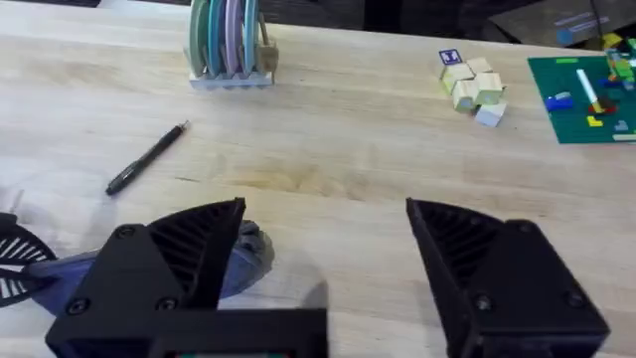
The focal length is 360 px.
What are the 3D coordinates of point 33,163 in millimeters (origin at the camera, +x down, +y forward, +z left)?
(-14, 504, 402)

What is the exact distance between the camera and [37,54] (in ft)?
2.00

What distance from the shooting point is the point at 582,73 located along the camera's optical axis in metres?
0.55

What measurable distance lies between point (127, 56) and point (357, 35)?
1.257 ft

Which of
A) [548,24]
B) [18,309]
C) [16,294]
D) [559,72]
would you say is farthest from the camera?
[548,24]

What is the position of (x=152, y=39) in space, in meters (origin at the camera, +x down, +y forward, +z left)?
(-0.229, 0.619, 0.290)

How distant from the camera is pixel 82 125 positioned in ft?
1.75

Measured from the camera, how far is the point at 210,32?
0.47m

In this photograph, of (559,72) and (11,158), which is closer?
(11,158)

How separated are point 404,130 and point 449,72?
0.11 meters

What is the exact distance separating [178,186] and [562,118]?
542mm

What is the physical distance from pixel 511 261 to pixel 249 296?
0.34 metres

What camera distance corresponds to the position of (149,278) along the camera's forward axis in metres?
0.12

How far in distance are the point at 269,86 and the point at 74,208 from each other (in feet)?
1.03

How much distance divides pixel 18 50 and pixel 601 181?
915 millimetres

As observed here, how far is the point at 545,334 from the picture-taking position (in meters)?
0.10

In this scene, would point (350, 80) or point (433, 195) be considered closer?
point (433, 195)

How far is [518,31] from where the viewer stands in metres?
1.70

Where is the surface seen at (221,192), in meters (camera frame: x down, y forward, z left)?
(0.024, 0.476, 0.133)

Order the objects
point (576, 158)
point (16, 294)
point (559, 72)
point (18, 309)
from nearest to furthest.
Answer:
point (16, 294) < point (18, 309) < point (576, 158) < point (559, 72)

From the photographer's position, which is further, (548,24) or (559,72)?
(548,24)

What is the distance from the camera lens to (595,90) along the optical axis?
53.3cm

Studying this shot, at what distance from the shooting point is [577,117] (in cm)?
51.5
